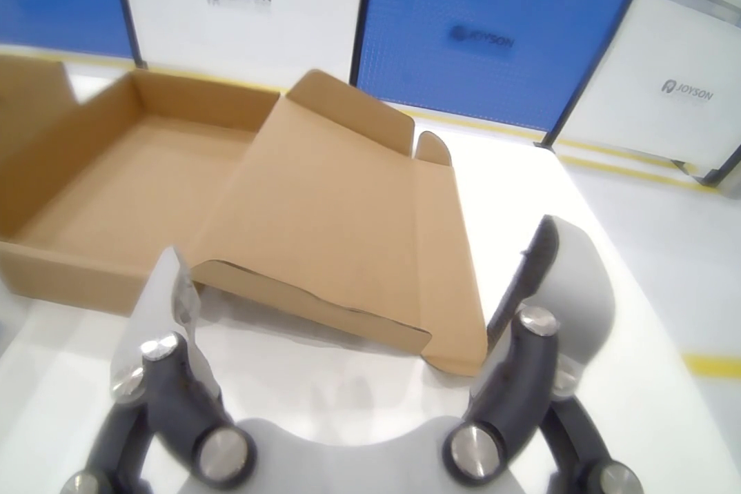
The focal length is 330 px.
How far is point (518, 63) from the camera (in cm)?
211.8
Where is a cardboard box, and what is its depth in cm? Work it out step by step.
Pixel: (315, 216)
Edges: (12, 155), (465, 236)
Span in pixels = √((465 - 12)² + (236 - 155)²) = 460 px
Physical span ≈ 48.6 cm
Depth = focal length × physical span / span in pixels = 330 × 48.6 / 460 = 34.9 cm
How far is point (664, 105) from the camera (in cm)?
225.8
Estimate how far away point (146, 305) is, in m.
0.090
